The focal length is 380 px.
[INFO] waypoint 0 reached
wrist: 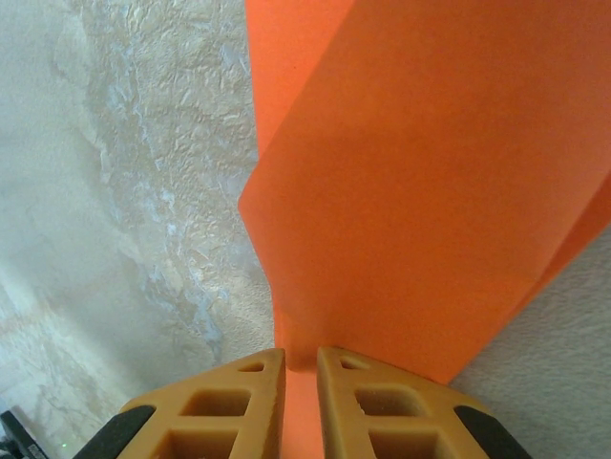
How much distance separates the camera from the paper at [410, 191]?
Close to 0.068 m.
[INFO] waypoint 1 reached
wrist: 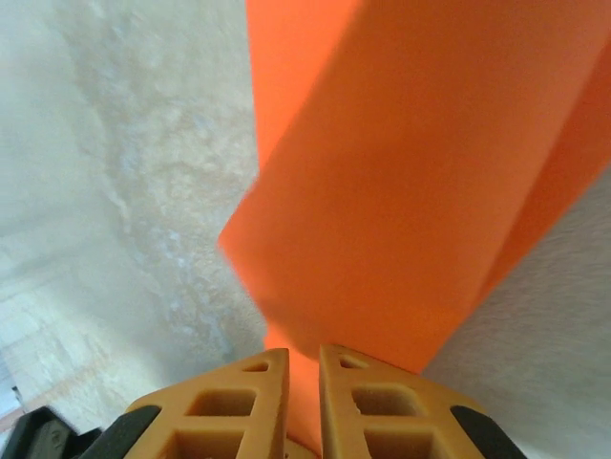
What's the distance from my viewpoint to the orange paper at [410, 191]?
0.069 m or so.
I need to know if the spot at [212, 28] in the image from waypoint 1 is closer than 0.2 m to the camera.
Yes
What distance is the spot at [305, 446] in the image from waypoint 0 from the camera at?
Maybe 0.107 m.
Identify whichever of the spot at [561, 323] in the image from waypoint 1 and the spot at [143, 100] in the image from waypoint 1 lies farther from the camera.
The farther one is the spot at [143, 100] in the image from waypoint 1.
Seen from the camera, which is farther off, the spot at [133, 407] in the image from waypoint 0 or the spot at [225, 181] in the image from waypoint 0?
the spot at [225, 181] in the image from waypoint 0
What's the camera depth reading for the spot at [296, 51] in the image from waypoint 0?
Close to 0.070 m.
